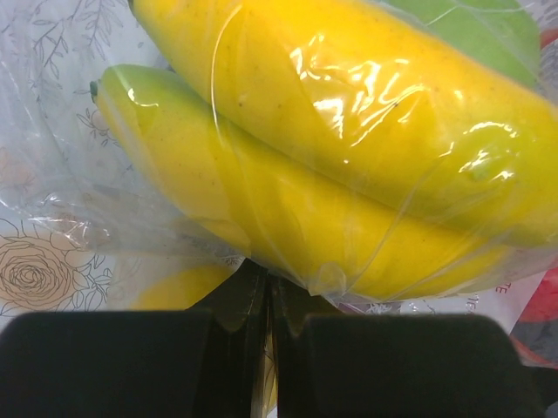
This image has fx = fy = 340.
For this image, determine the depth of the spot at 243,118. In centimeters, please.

roughly 8.5 cm

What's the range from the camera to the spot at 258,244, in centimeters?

roughly 10.2 cm

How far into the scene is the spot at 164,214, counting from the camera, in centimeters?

roughly 17.0 cm

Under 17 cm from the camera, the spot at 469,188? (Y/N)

Y

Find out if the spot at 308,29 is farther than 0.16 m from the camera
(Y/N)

N

